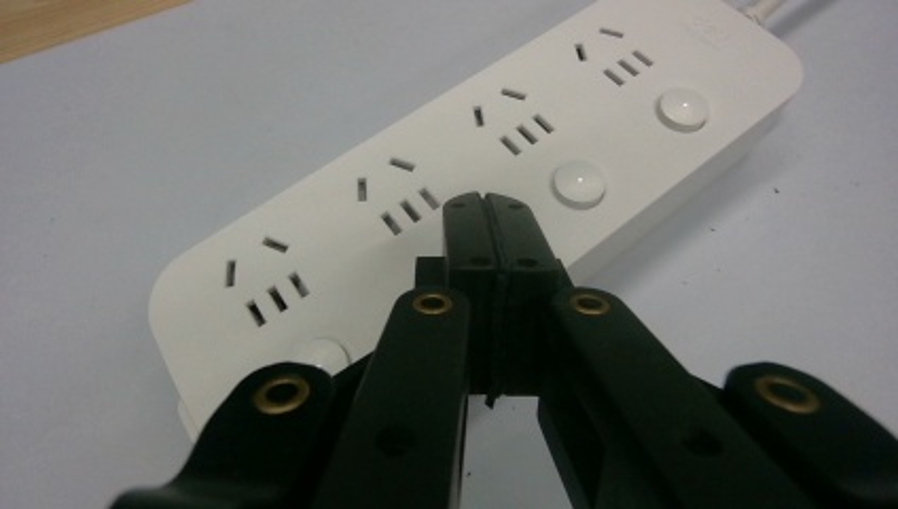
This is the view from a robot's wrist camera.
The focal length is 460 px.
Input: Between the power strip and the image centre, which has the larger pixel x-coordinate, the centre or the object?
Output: The object
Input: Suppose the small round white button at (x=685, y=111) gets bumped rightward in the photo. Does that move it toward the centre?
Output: No
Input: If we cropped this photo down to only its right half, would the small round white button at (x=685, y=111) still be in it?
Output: Yes
